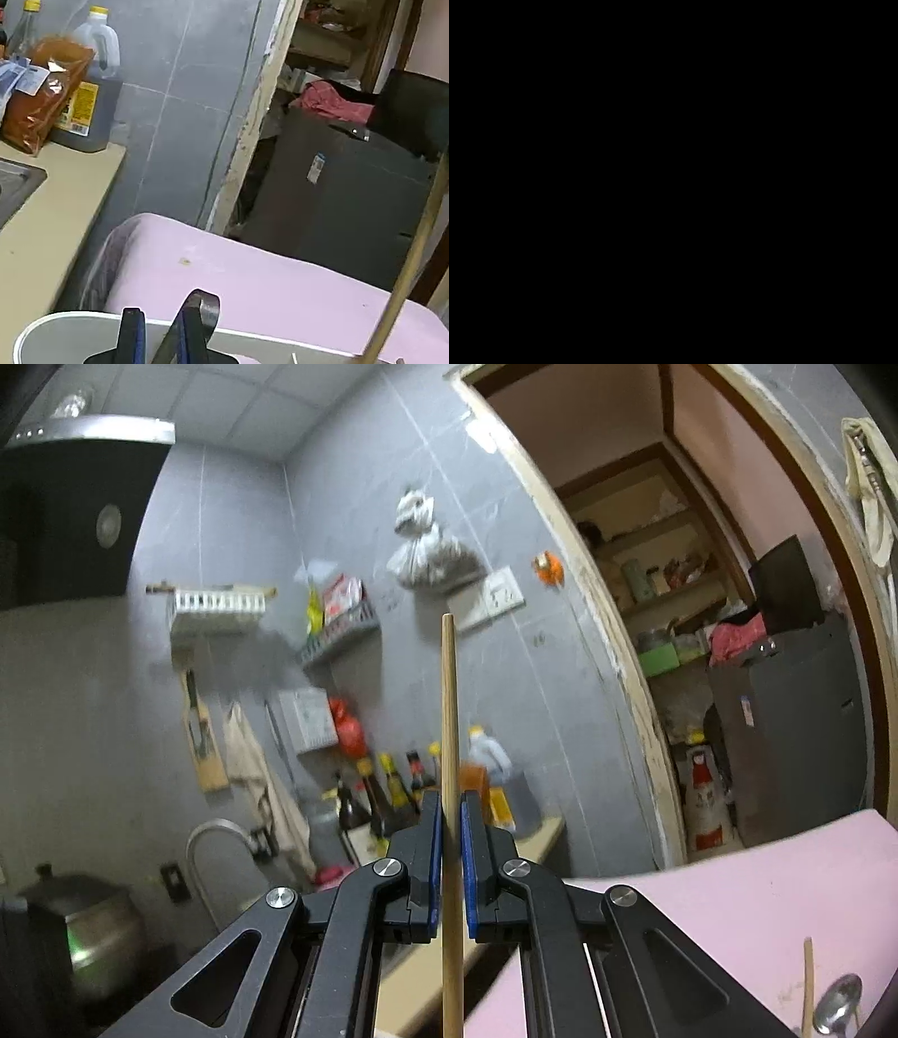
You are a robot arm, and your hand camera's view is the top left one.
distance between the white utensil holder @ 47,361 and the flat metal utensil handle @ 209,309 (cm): 8
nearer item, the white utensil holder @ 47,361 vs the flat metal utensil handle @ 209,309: flat metal utensil handle
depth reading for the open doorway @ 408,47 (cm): 184
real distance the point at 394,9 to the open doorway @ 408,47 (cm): 24
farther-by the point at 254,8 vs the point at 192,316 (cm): 62
